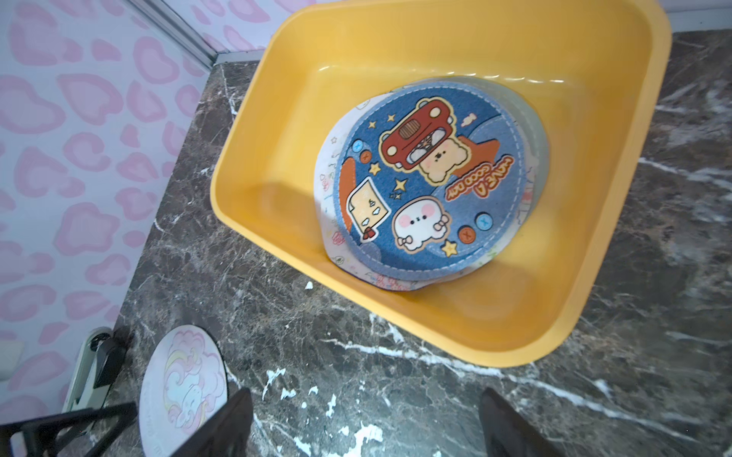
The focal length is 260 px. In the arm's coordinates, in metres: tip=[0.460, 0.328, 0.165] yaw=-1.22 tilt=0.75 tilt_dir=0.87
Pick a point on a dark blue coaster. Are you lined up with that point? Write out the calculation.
Dark blue coaster: at (431, 178)
Spot straight below the gripper: (423, 333)
Offset right in the image ≈ 0.000 m
Offset up in the image ≈ 0.118 m
Image right, in the arm's axes = (cos(yaw), sin(yaw)) = (cos(-1.22), sin(-1.22)) = (0.344, -0.939)
Image up, in the arm's axes = (-sin(yaw), cos(yaw)) = (0.939, 0.344)
Move = offset right * image right + offset up * image up = 0.000 * (0.344, -0.939) + 0.118 * (0.939, 0.344) = (0.111, 0.041) m
Goal = tip + move = (0.460, 0.328) + (0.111, 0.041) = (0.571, 0.369) m
Distance to move = sqrt(0.111^2 + 0.041^2) = 0.118 m
Lined up (within 0.02 m)? 0.118 >= 0.02, so no
